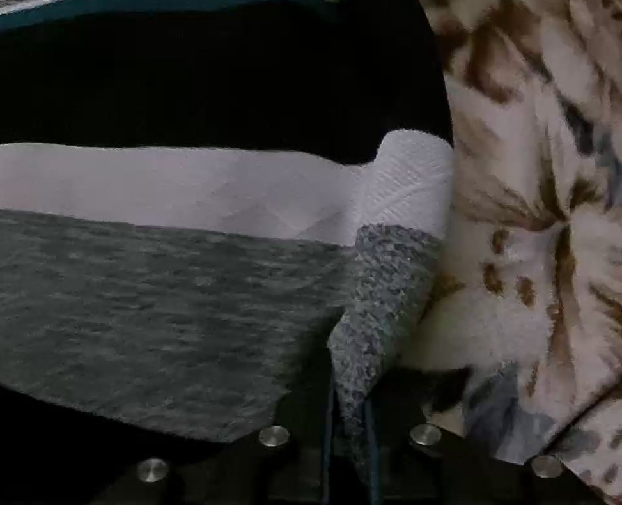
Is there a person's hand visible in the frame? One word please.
No
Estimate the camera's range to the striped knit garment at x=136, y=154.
12.3 centimetres
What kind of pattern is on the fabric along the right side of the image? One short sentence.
It has a brown and grey floral print on a cream background.
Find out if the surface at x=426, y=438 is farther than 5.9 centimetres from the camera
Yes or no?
yes
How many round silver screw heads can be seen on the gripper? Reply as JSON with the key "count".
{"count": 4}
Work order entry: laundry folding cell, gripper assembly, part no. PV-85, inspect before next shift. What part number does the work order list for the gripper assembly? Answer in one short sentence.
The work order lists part number PV-85.
